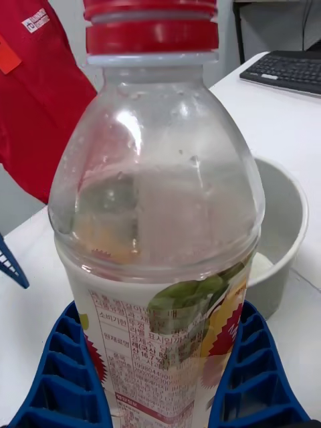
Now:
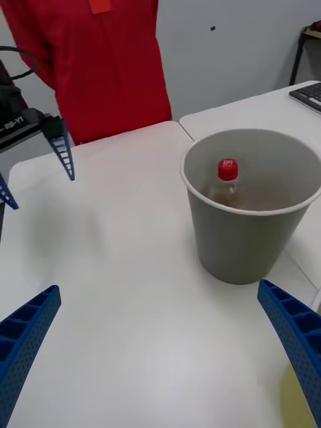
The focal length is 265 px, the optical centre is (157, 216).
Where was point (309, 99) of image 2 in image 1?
[262, 76]
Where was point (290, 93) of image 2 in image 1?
[240, 76]
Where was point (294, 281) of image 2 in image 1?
[310, 304]
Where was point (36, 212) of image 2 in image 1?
[18, 302]
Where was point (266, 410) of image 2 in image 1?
out of view
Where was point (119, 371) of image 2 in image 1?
out of view
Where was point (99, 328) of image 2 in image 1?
out of view
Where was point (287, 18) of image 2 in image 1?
out of view
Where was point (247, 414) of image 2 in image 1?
out of view
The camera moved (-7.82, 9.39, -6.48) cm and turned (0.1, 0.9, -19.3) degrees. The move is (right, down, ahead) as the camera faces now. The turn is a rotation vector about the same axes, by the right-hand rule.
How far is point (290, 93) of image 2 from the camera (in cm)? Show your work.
In image 1: (240, 76)
Lens distortion: small
With the camera's turn undone = (240, 76) rotated by (-0.1, -0.9, 19.3) degrees = (277, 112)
Parallax in y = 112 - 93 = 19 px
Pixels from centre = 112 - 216 = -104 px
Depth = (focal length × move down - pixels from centre × move ahead) / parallax = (265 × 9.39 - (-104) × (-6.48)) / 19 = (2488.35 - 673.92) / 19 = 1814.43 / 19 = 95.5 cm
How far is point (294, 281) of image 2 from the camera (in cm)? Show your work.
In image 1: (310, 304)
Lens distortion: small
With the camera's turn undone = (310, 304) rotated by (-0.1, -0.9, 19.3) degrees = (267, 348)
Parallax in y = 348 - 281 = 67 px
Pixels from centre = 348 - 216 = 132 px
Depth = (focal length × move down - pixels from centre × move ahead) / parallax = (265 × 9.39 - 132 × (-6.48)) / 67 = (2488.35 - (-855.36)) / 67 = 3343.71 / 67 = 49.9 cm
